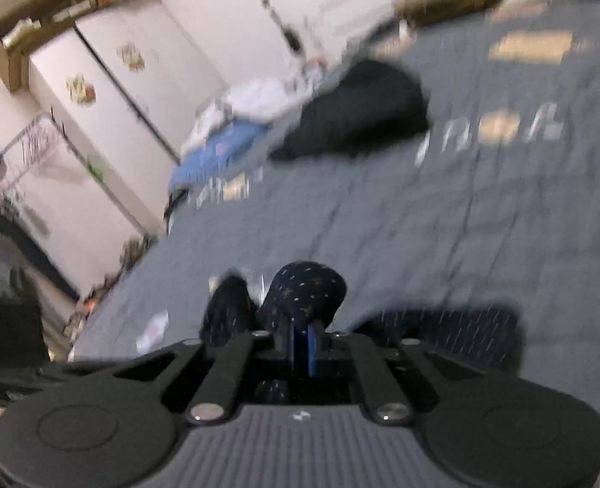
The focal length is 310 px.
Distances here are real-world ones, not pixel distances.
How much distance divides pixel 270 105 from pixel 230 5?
1346 mm

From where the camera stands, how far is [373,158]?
1.374 ft

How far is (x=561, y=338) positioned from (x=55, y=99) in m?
2.364

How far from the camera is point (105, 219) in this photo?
2056 mm

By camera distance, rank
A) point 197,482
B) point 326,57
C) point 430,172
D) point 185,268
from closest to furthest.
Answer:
point 197,482 < point 430,172 < point 185,268 < point 326,57

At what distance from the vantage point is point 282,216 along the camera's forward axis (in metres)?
0.442

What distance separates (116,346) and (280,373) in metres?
0.475

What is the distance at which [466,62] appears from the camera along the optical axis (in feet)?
1.695

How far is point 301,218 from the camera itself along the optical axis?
40.7cm

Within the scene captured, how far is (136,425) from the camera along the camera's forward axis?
4.7 cm

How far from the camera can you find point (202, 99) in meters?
2.160

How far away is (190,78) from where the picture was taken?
2.071 meters

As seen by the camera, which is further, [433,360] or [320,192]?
[320,192]

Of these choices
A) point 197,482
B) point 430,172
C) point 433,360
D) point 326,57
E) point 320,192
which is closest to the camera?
point 197,482

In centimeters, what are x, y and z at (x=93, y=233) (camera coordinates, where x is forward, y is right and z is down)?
(199.3, -153.3, -8.0)

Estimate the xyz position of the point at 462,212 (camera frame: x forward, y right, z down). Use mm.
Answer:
(263, 149, -29)

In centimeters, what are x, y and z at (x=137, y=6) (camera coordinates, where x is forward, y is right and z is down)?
(167.0, -125.2, -182.1)

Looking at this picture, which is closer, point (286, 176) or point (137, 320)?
point (137, 320)

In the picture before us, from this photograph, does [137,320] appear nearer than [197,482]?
No

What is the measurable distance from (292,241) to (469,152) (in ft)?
0.775

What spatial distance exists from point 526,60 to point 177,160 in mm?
2085

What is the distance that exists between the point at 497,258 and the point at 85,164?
2416mm

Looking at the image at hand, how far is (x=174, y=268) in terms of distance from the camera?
1.724 ft
